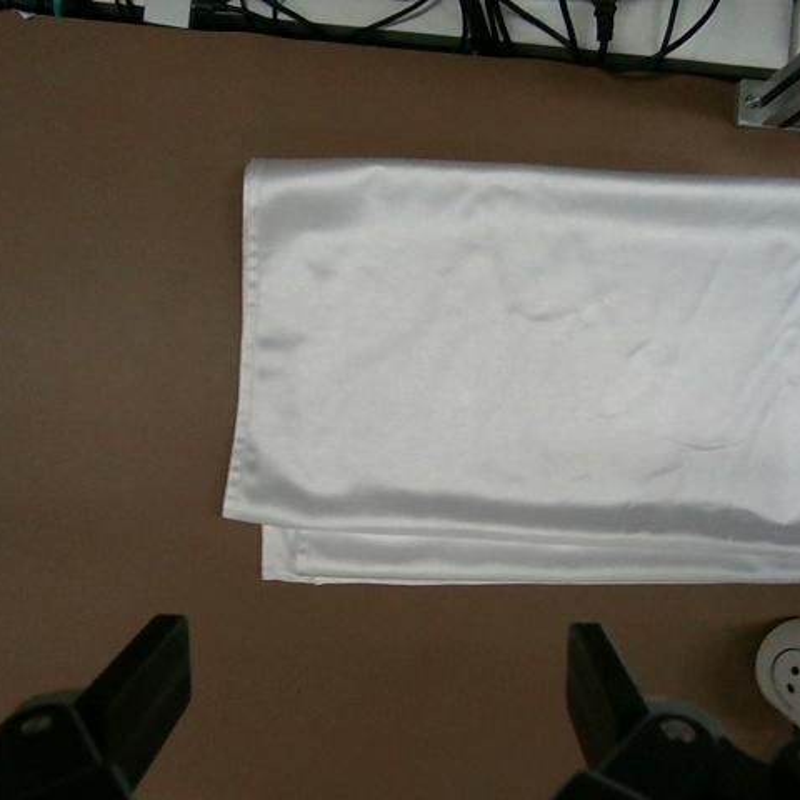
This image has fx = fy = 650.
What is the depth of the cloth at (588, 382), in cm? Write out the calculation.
True size ≈ 35.4 cm
Endpoints: (585, 580), (592, 172)
Apparent size = √((592 − 585)² + (580 − 172)²) = 408 px
Depth = focal length × true size / apparent size = 650 × 35.4 / 408 = 56.4 cm
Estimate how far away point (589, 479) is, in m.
0.56
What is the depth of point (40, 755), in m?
0.10
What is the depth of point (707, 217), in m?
0.56
